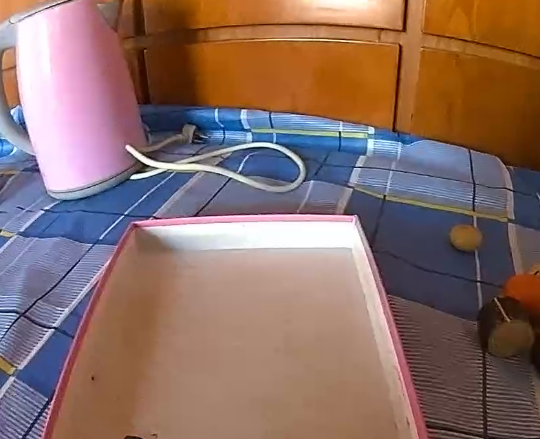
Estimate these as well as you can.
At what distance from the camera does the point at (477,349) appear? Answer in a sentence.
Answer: The distance between the lens and the point at (477,349) is 25.1 cm.
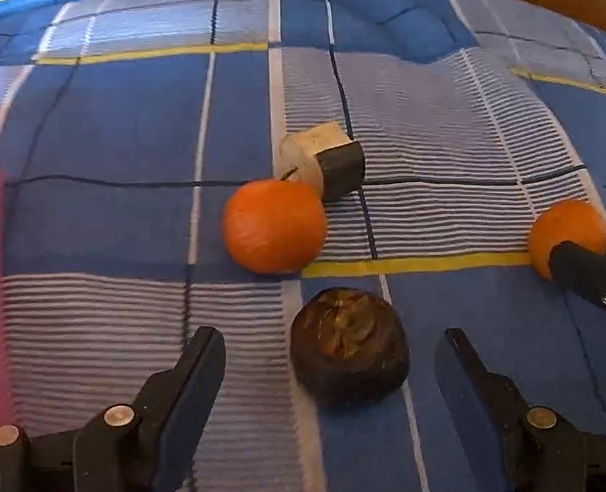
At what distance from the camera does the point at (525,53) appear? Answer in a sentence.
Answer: The distance between the lens and the point at (525,53) is 28.2 cm.
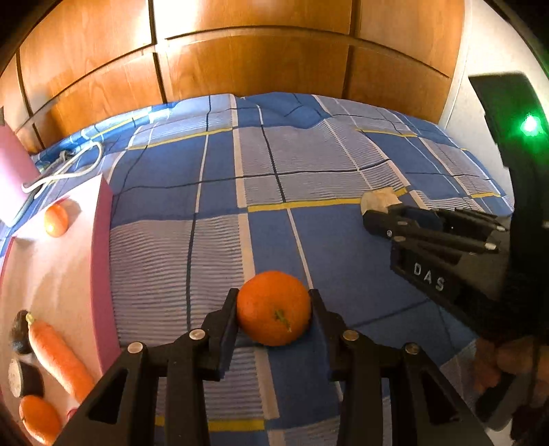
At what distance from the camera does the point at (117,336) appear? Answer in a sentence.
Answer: The distance between the lens and the point at (117,336) is 10.2 cm.
